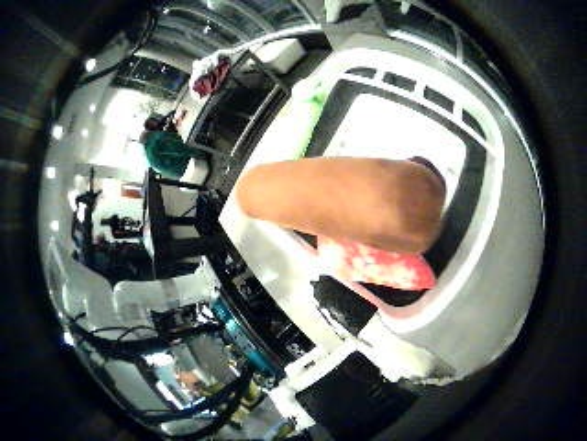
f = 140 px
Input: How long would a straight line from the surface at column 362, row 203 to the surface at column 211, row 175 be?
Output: Close to 2.157 m.
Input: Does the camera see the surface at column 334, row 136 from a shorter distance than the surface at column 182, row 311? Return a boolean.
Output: True
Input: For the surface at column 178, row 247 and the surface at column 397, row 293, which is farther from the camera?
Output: The surface at column 178, row 247 sits farther back.
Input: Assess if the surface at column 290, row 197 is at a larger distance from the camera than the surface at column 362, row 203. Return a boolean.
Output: True
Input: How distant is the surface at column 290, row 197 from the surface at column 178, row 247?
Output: Roughly 0.657 m.
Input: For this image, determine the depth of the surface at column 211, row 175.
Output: Estimated at 1.780 m.
